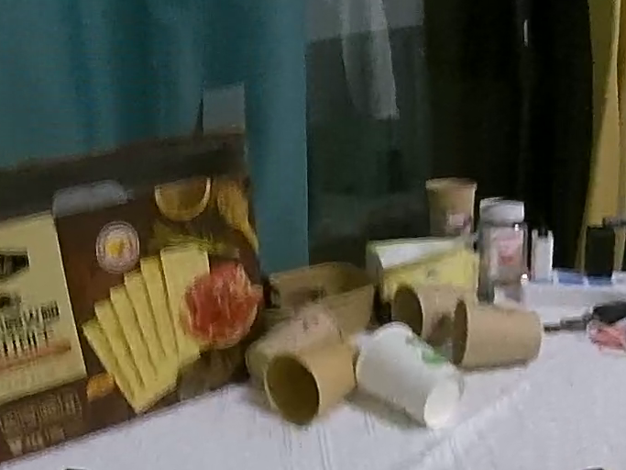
(1) How wide is the white cup at [401, 368] where the fingers would close on it, in mm? Format: JSON
Solution: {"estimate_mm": 62}
(2) Estimate depth: the cracker box. In mm, please. Format: JSON
Solution: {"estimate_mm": 463}
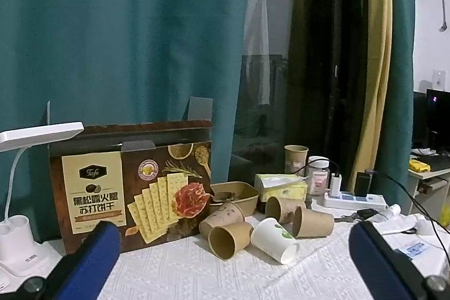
(3) Estimate depth: the white cup at [271, 236]. In mm, please. Format: JSON
Solution: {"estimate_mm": 523}
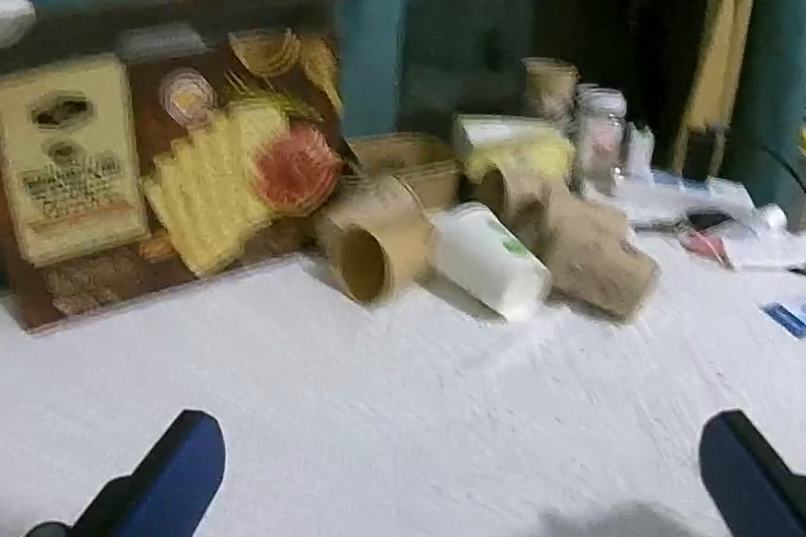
(4) Estimate depth: the brown paper cup at [376, 256]. In mm, please. Format: JSON
Solution: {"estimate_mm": 487}
